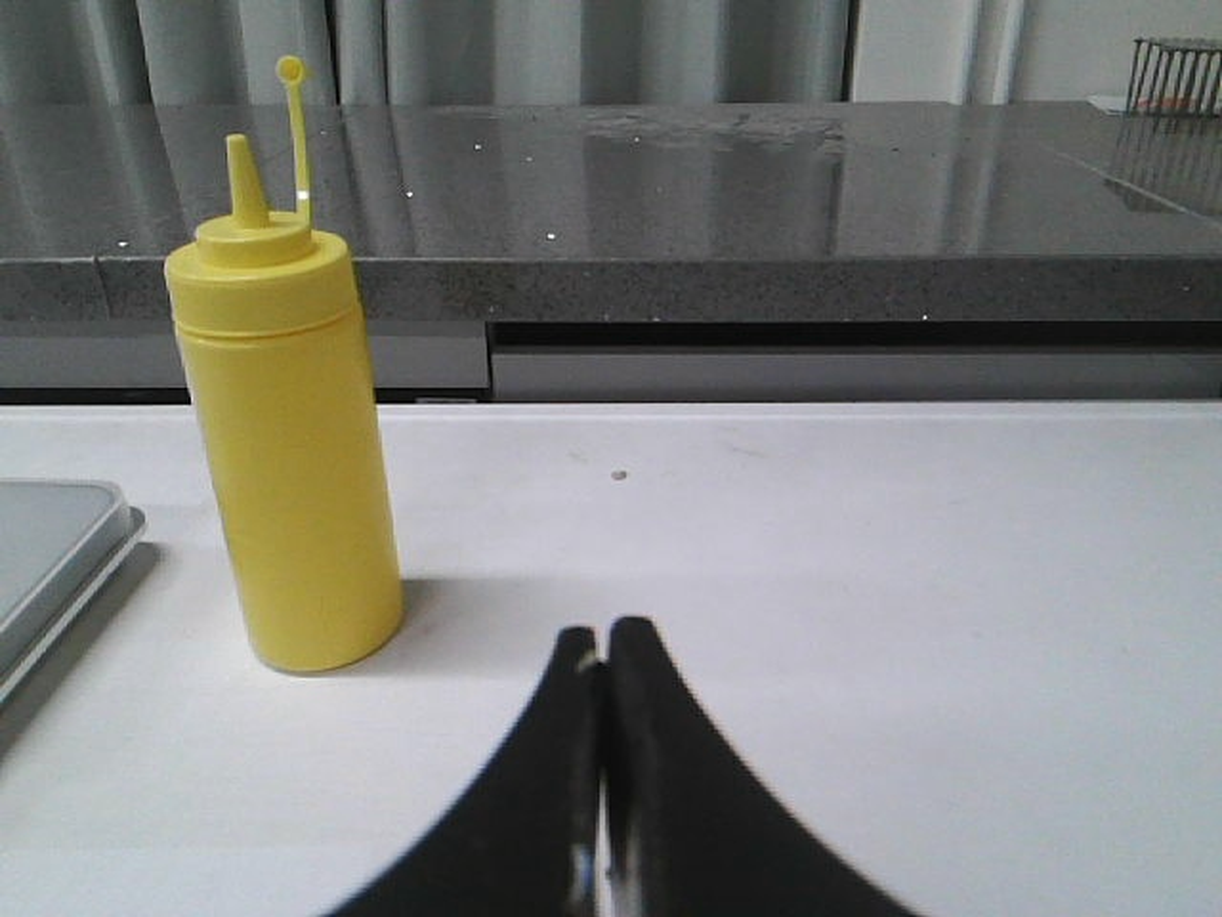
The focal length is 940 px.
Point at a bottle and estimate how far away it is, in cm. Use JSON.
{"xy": [270, 319], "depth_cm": 30.3}
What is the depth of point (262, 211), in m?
0.32
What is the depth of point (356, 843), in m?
0.30
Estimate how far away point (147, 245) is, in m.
0.57
